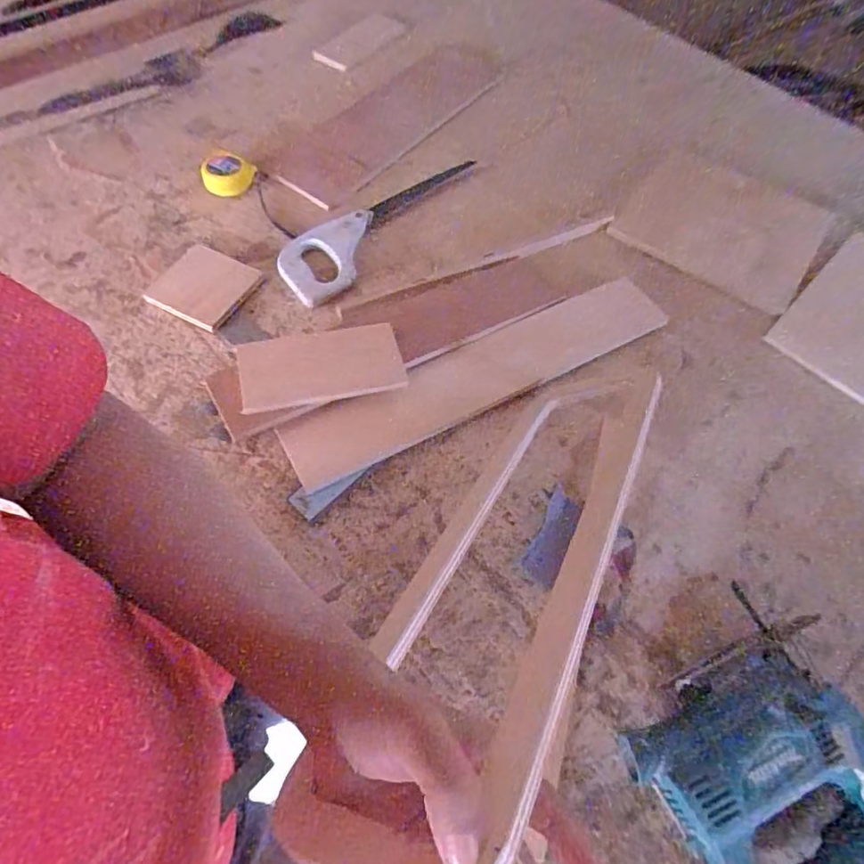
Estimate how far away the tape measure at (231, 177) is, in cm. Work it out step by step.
Edge pixels: (199, 173), (257, 173)
Actual size ≈ 8.3 cm
Size in pixels = 257 − 199 = 58 px
Focal length ≈ 530 px
Depth = focal length × actual size ÷ size in pixels = 530 × 8.3 ÷ 58 = 75.8 cm
